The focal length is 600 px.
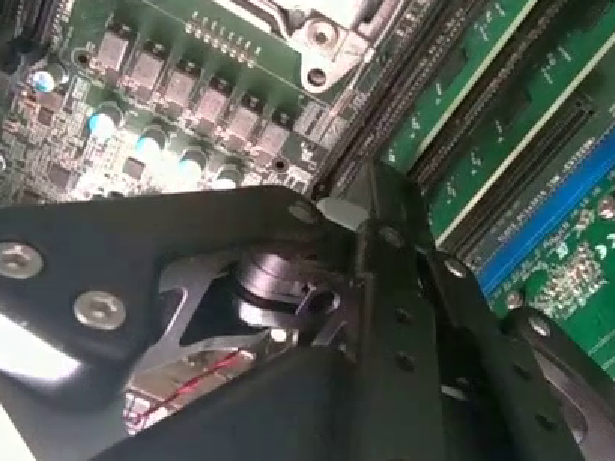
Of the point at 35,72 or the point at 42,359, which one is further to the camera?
the point at 35,72

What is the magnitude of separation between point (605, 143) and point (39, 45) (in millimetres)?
169

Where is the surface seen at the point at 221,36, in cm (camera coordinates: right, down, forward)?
(-2.4, -5.5, 17.1)

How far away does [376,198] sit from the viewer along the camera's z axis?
0.14 meters

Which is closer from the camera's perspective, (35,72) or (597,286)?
(597,286)

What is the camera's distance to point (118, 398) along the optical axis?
77 mm

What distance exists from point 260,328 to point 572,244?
105mm

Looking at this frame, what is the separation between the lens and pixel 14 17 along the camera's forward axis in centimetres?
17.3

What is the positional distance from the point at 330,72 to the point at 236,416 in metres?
0.12

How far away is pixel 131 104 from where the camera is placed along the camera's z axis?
0.18 meters

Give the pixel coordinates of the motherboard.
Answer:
[570, 128]

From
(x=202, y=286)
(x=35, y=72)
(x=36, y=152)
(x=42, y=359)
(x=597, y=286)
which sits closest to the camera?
(x=42, y=359)

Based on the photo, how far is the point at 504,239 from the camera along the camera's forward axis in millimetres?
198

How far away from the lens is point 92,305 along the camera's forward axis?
0.252 ft

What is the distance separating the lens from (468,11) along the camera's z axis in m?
0.16

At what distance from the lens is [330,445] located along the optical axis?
0.07 meters

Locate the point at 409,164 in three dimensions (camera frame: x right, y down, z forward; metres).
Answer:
(0.030, -0.020, 0.176)

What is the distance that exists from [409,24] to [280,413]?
122mm
